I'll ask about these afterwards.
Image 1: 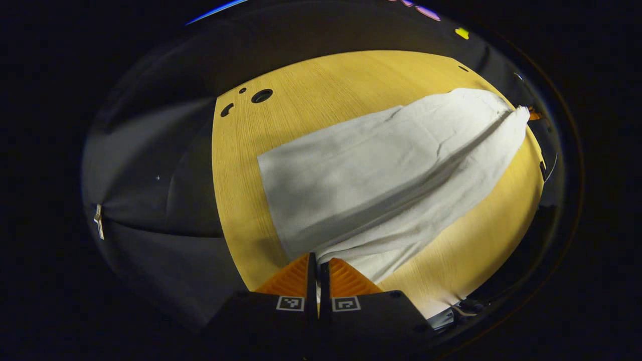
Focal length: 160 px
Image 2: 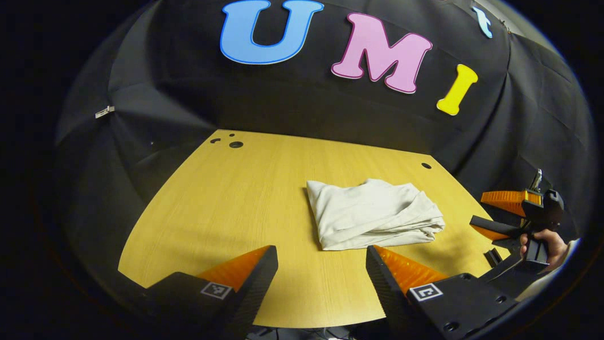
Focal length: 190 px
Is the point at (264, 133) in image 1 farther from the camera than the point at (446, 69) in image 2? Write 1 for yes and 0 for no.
0

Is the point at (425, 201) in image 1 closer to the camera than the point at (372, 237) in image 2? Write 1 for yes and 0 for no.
1

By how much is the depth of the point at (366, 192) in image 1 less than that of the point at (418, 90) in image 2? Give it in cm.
25.2 cm

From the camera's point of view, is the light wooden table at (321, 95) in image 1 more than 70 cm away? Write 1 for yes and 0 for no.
0

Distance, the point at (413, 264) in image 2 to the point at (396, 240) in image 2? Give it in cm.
30.0 cm

